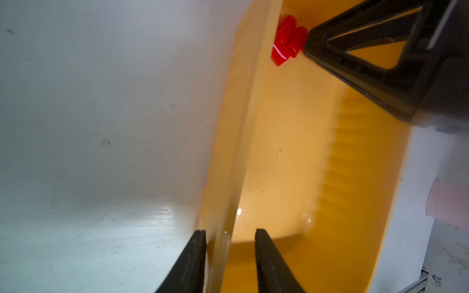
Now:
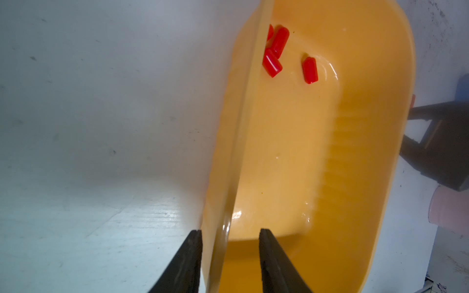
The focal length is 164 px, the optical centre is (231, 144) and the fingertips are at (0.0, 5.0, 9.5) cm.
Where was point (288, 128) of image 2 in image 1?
[292, 121]
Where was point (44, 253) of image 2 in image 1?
[30, 257]
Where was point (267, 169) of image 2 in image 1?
[270, 165]
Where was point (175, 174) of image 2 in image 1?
[175, 167]
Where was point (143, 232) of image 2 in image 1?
[142, 230]
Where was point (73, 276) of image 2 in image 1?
[64, 281]
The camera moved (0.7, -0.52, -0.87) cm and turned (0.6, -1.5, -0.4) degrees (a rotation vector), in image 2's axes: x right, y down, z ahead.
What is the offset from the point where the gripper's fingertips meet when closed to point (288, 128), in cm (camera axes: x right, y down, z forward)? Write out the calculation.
In image 1: (292, 121)
Lens distortion: small
Corrected for the turn = (292, 121) rotated by (-0.6, 1.5, 0.4) degrees = (297, 123)
Parallax in x = 297 - 288 = 9 px, too small to triangulate
Estimated depth ≈ 17.1 cm
Right of the camera = (x - centre x) * depth / focal length = (288 - 231) * 17.1 / 164 = 5.9 cm
Down from the camera = (y - centre y) * depth / focal length = (128 - 144) * 17.1 / 164 = -1.7 cm
Offset = (right, down, depth) - fingertips = (5.9, -1.7, 17.1) - (0.0, 5.0, 9.5) = (5.9, -6.7, 7.6) cm
Between the fingers? no
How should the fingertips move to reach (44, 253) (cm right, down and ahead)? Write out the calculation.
In image 1: (30, 257)
Lens distortion: small
Corrected for the turn = (30, 257) rotated by (-0.6, 1.5, 0.4) degrees = (38, 255)
Parallax in x = 38 - 44 = -6 px, too small to triangulate
Estimated depth ≈ 10.4 cm
Right of the camera ≈ -11.9 cm
Down from the camera ≈ 6.5 cm
Offset = (right, down, depth) - fingertips = (-11.9, 6.5, 10.4) - (0.0, 5.0, 9.5) = (-11.9, 1.5, 0.9) cm
Between the fingers? no
